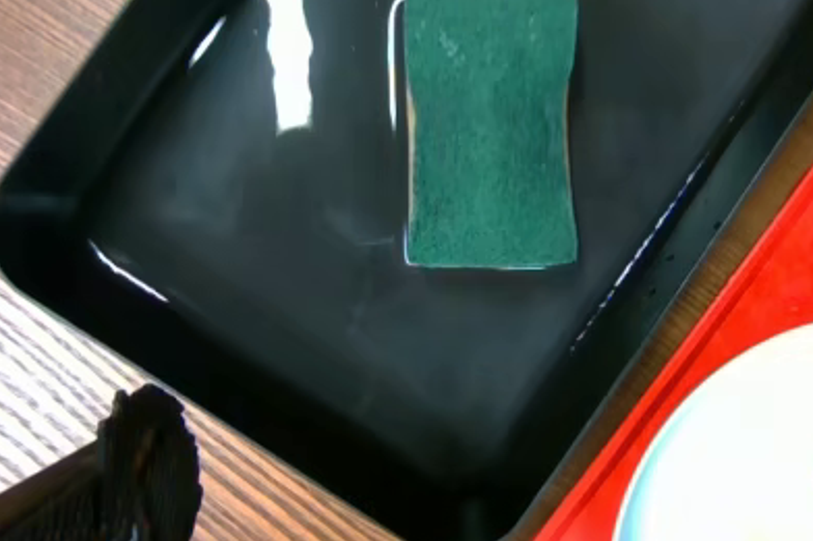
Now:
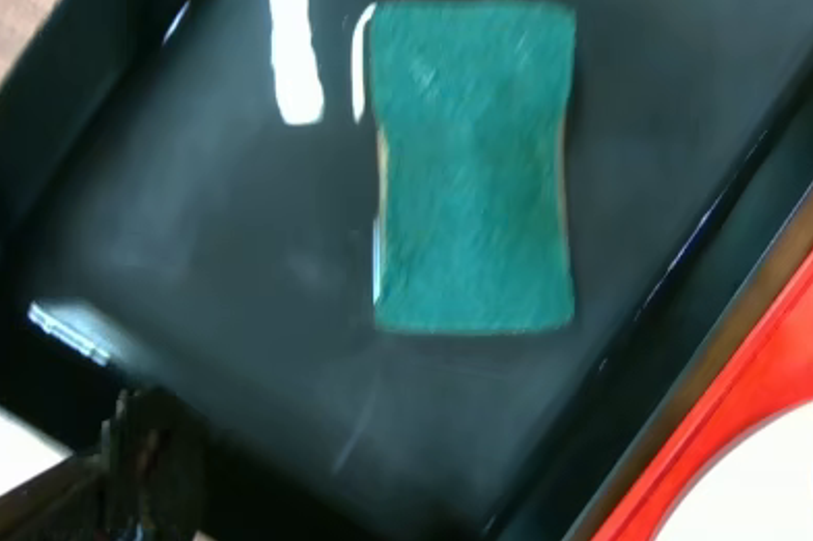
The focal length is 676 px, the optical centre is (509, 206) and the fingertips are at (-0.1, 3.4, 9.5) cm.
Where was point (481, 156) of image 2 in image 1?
[499, 115]
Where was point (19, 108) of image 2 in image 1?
[100, 76]
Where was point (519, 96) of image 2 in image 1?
[531, 63]
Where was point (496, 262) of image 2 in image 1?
[512, 206]
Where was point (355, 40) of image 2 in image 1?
[390, 19]
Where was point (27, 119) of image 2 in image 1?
[108, 85]
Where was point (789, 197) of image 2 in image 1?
[760, 155]
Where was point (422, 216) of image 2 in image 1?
[447, 168]
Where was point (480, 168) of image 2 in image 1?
[498, 126]
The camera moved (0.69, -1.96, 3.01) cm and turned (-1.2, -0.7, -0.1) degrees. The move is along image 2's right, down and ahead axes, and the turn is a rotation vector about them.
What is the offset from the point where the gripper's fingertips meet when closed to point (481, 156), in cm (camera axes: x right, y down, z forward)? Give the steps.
In image 1: (499, 115)
Lens distortion: small
Without the rotation = (499, 115) rotated by (1.2, 0.7, 0.1) degrees = (507, 101)
Disparity in y = 101 - 156 = -55 px
Pixels from centre = 101 - 206 = -105 px
Depth = (focal length × move down - pixels from centre × move ahead) / disparity = (676 × (-1.96) - (-105) × 3.01) / (-55) = (-1324.96 - (-316.05)) / (-55) = -1008.91 / (-55) = 18.3 cm
Right of the camera = (x - centre x) × depth / focal length = (481 - 509) × 18.3 / 676 = -0.8 cm
Down from the camera = (y - centre y) × depth / focal length = (156 - 206) × 18.3 / 676 = -1.4 cm
Offset = (right, down, depth) - fingertips = (-0.8, -1.4, 18.3) - (-0.1, 3.4, 9.5) = (-0.7, -4.8, 8.8) cm
Between the fingers? no
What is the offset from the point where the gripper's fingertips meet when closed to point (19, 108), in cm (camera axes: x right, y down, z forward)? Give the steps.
In image 1: (100, 76)
Lens distortion: small
Without the rotation = (100, 76) rotated by (1.2, 0.7, 0.1) degrees = (110, 62)
Disparity in x = 110 - 19 = 91 px
Pixels from centre = 110 - 509 = -399 px
Depth = (focal length × move right - pixels from centre × move ahead) / disparity = (676 × 0.69 - (-399) × 3.01) / 91 = (466.44 - (-1200.99)) / 91 = 1667.43 / 91 = 18.3 cm
Right of the camera ≈ -13.4 cm
Down from the camera ≈ -2.7 cm
Offset = (right, down, depth) - fingertips = (-13.4, -2.7, 18.3) - (-0.1, 3.4, 9.5) = (-13.3, -6.1, 8.8) cm
Between the fingers? no
